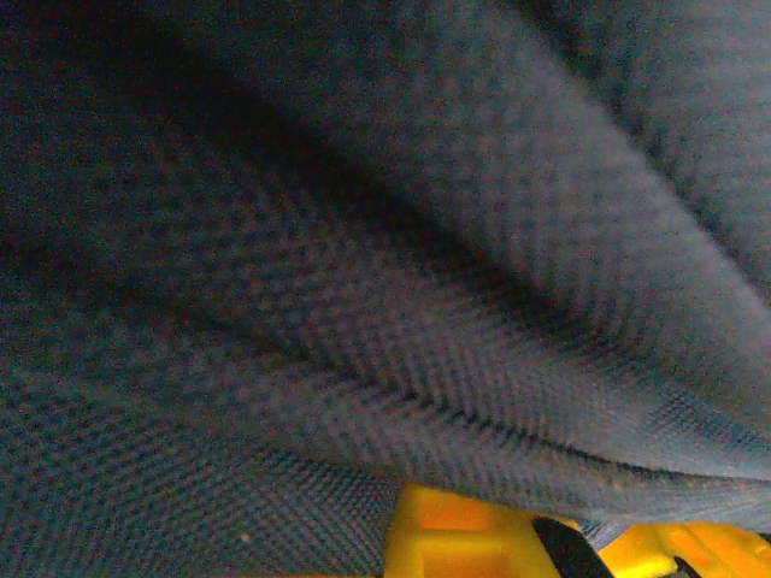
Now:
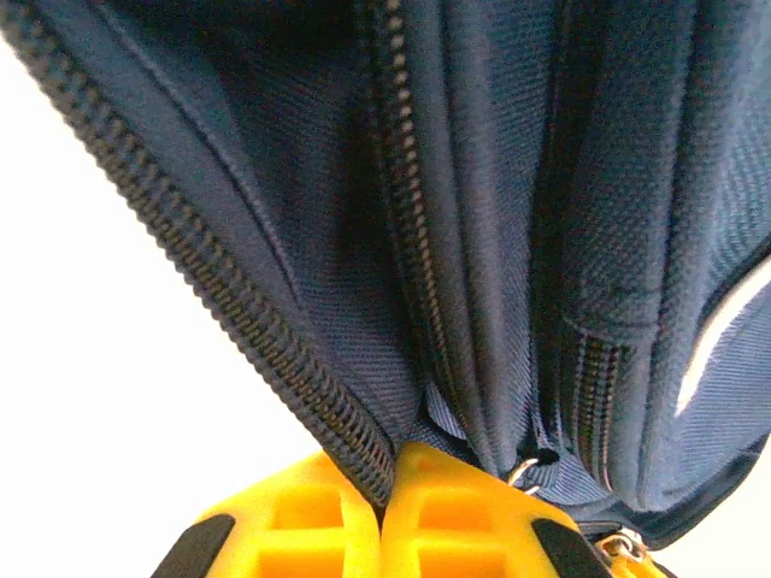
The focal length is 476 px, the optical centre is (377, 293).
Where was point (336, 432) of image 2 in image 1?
moved
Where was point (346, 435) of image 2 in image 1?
moved
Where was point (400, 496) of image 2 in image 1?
moved
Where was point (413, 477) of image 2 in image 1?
moved
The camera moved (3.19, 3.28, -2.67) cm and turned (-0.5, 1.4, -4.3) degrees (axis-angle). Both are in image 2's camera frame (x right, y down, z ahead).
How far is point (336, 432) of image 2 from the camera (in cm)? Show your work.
Match in image 1: it moved, so can't triangulate
Estimated depth ~ 6.8 cm
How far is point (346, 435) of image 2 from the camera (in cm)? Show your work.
Match in image 1: it moved, so can't triangulate
Estimated depth ~ 6.8 cm
